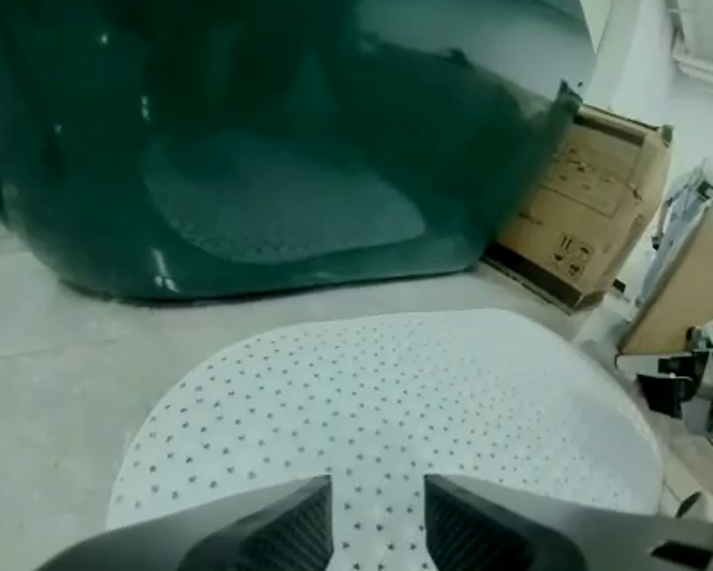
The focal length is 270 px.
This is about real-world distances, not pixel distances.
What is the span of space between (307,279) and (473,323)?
0.262 meters

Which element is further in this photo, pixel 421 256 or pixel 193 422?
pixel 421 256

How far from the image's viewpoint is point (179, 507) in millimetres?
109

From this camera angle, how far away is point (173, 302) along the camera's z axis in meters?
0.285

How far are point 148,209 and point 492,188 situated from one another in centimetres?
48.9

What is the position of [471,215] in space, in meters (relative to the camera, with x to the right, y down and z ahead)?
(0.204, -0.133, 0.465)

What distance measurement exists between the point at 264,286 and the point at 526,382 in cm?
35.3

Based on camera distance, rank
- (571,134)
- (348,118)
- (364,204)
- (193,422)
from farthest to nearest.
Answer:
(571,134) → (364,204) → (348,118) → (193,422)

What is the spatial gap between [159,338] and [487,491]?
0.289 metres

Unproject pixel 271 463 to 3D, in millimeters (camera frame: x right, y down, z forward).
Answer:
(-59, 114, 150)

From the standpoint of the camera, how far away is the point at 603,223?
1.797 feet

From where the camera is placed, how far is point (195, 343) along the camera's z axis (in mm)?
237

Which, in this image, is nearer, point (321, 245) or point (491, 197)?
point (321, 245)

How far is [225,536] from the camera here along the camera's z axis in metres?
0.048

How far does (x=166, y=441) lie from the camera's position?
0.472ft

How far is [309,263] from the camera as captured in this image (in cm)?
33.3

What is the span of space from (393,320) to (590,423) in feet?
0.993

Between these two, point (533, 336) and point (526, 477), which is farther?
point (533, 336)

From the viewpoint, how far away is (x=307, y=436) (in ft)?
0.573

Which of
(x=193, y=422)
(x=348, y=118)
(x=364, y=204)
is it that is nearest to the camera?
(x=193, y=422)

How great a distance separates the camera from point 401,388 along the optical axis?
9.47 inches

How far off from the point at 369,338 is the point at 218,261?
181 millimetres

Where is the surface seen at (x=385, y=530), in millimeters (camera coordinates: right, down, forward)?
(16, 148, 121)
